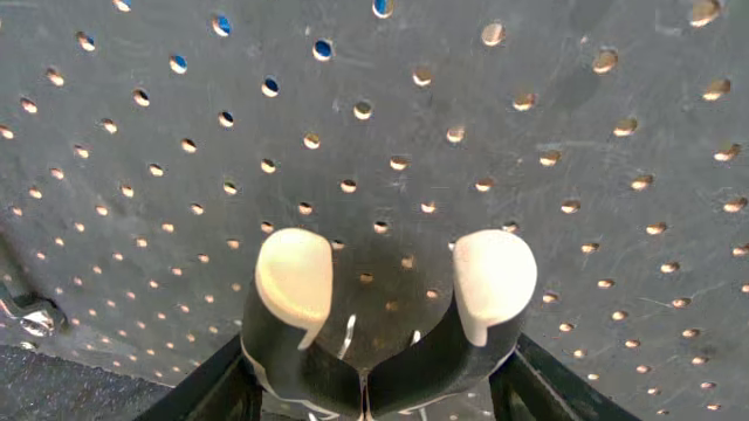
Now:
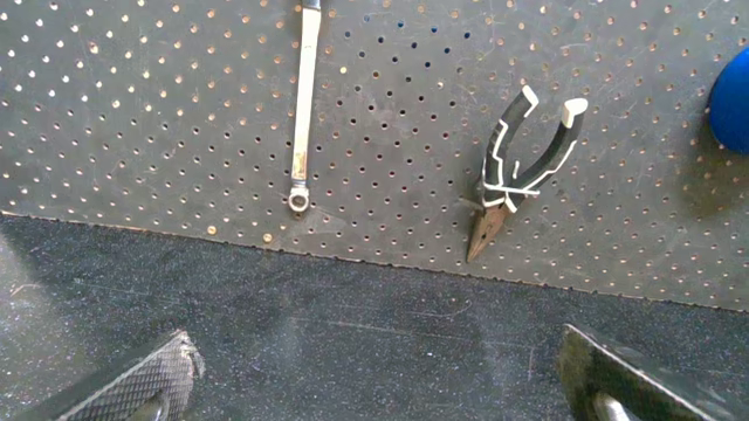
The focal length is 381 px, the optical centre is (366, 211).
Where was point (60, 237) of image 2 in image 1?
out of view
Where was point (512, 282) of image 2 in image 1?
out of view
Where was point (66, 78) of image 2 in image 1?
out of view
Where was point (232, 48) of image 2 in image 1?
out of view
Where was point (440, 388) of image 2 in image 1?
out of view
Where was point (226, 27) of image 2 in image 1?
out of view
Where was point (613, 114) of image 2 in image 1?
[650, 295]
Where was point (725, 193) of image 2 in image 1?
out of view
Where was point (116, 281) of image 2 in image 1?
out of view
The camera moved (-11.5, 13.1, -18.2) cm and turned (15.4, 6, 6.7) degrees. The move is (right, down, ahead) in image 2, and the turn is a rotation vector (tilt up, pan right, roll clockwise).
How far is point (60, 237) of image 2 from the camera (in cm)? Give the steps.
In image 1: out of view, so can't triangulate
Estimated depth ≈ 32.9 cm
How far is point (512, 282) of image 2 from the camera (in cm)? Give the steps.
In image 1: out of view, so can't triangulate
Estimated depth ≈ 36.9 cm
